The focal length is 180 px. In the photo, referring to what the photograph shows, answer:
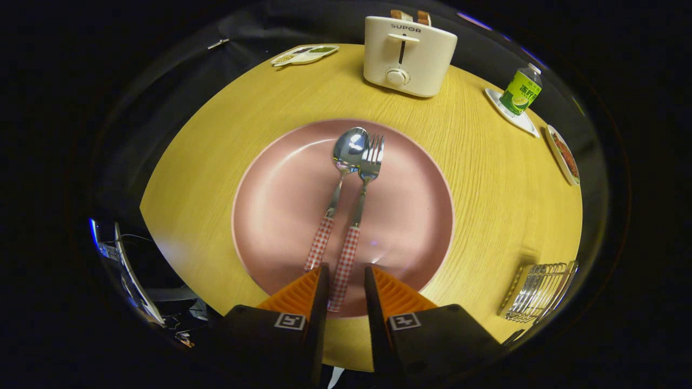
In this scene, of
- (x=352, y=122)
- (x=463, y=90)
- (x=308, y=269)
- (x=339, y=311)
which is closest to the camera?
(x=339, y=311)

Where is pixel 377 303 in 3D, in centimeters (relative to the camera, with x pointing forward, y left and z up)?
(9.2, -1.7, -7.3)

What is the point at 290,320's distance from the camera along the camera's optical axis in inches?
2.52

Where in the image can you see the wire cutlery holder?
(540, 292)

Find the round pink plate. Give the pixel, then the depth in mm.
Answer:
(270, 216), 172 mm

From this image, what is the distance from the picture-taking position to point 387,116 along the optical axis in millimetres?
215

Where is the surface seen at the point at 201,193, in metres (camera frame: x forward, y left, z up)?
(0.190, 0.218, 0.014)

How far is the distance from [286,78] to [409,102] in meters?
0.27

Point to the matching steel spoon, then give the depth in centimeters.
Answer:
(350, 151), 18.1 centimeters

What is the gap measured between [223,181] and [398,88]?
0.30 m

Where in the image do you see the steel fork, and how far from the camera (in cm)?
[360,201], 17.1 cm

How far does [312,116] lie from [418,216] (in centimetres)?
20.4

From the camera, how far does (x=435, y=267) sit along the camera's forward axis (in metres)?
0.13

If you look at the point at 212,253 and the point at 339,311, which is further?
the point at 212,253

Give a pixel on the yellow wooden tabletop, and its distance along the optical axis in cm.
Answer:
[497,178], 17.9 cm

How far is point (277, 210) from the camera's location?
174 mm

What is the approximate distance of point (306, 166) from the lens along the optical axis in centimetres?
18.6

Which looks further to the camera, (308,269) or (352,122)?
(352,122)

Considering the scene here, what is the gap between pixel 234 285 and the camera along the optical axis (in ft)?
0.50

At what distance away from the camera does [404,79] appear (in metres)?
0.19

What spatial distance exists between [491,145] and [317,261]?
0.30m

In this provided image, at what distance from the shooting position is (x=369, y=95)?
232 millimetres
